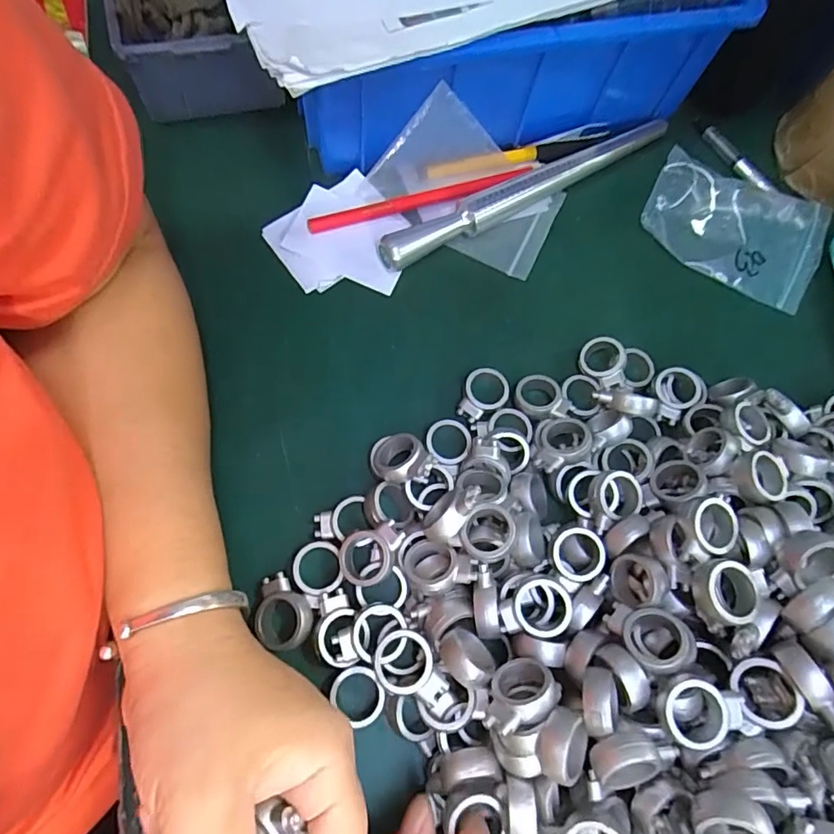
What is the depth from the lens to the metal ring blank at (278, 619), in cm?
24.4
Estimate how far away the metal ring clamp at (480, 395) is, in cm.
29.4
